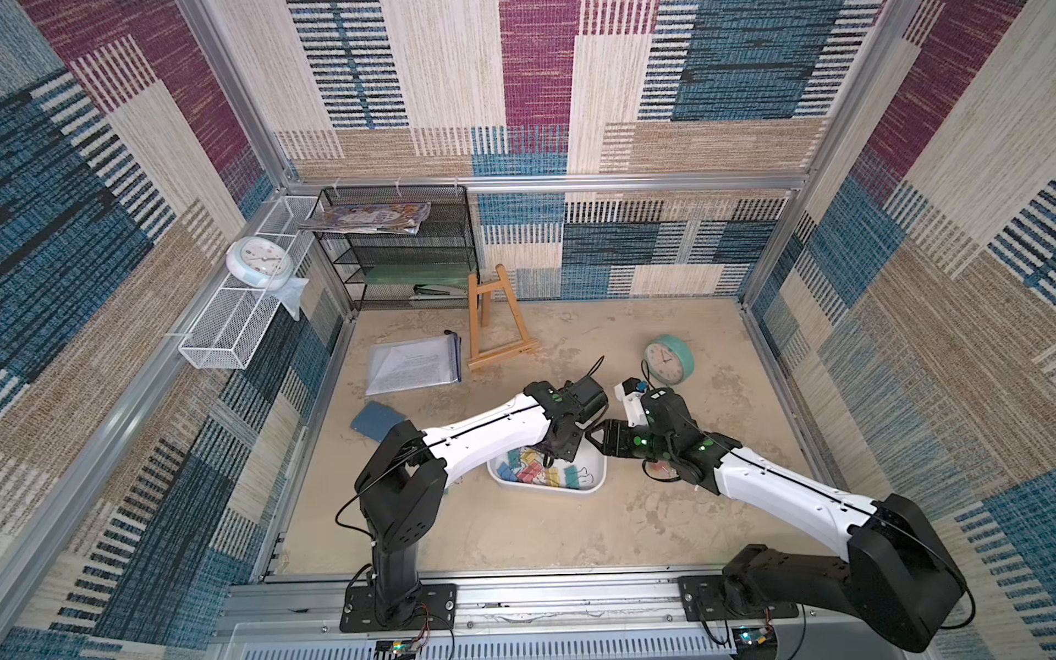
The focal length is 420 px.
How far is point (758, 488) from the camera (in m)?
0.53
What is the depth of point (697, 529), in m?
0.83
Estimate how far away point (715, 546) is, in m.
0.81
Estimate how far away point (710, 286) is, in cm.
124.0
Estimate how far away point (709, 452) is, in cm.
62.3
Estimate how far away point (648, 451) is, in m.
0.72
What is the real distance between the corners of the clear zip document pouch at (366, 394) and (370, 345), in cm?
15.3
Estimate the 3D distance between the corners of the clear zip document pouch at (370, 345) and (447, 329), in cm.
21.0
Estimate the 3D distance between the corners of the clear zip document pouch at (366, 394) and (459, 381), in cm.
23.2
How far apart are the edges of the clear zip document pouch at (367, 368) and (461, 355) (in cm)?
24.7
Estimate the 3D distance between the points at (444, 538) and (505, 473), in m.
0.17
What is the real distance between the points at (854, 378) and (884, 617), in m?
0.58
